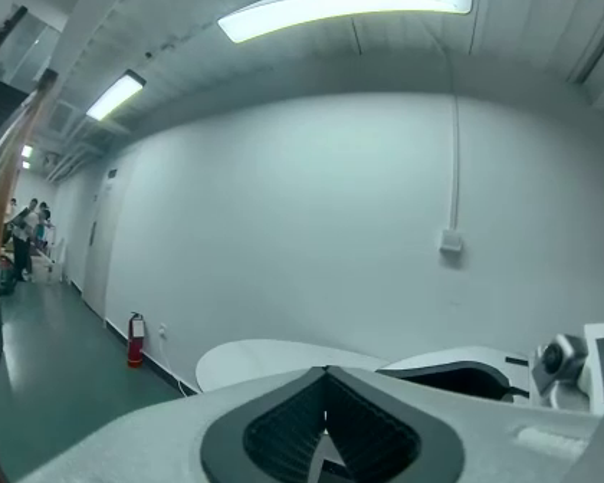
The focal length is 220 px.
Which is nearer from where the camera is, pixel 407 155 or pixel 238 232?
pixel 407 155

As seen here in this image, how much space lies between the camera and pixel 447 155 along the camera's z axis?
952 millimetres

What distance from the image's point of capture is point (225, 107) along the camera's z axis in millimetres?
1772

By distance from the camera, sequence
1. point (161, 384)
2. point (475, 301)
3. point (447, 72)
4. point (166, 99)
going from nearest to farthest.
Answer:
point (475, 301)
point (447, 72)
point (161, 384)
point (166, 99)

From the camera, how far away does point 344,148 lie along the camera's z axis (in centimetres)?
120.0

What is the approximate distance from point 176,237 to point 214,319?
76.4 centimetres

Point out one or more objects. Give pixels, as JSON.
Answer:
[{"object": "corridor", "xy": [56, 354]}]

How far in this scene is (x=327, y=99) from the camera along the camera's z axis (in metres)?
1.333

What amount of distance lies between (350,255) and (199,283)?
1.067 m

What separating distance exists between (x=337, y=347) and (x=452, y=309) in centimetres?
58.5

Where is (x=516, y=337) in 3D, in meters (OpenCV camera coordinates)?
(0.979, 0.427, 0.654)

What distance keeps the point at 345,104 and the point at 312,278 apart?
1.110 metres

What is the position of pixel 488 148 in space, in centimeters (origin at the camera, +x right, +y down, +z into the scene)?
(96.0, -52.1, 86.8)

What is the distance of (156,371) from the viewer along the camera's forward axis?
1.550 meters

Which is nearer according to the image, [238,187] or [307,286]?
[307,286]

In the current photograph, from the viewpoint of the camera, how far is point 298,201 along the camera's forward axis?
4.084 ft

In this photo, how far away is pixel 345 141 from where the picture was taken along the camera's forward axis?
1.206 metres

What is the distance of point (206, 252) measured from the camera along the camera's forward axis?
4.848 ft
